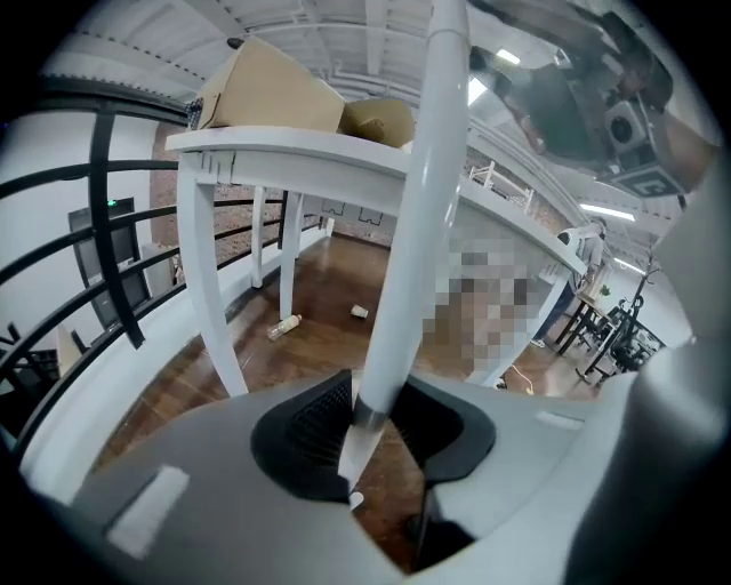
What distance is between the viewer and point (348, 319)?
1124 millimetres

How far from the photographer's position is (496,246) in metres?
0.23

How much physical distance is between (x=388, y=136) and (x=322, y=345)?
906 millimetres

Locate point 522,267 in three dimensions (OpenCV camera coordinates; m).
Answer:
(0.282, -0.036, 0.248)

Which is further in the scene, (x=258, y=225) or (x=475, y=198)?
(x=258, y=225)

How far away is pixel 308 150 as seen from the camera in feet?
0.52

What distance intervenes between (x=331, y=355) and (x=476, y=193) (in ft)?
2.80

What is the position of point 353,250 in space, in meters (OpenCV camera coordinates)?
(-0.198, -0.571, 2.615)

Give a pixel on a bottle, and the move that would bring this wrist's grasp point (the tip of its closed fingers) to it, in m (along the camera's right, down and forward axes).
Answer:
(284,326), offset (-0.436, 0.149, 0.738)

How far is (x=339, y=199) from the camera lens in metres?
0.21

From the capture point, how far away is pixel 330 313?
3.697 feet

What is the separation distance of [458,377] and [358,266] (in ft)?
5.04

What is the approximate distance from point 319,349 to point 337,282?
78.4 cm

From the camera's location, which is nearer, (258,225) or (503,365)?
(503,365)

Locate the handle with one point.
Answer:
(410, 227)

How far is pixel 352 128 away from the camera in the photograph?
0.33 metres

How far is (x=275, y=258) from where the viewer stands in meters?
1.45

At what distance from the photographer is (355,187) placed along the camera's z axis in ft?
0.66

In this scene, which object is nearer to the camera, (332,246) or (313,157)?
(313,157)
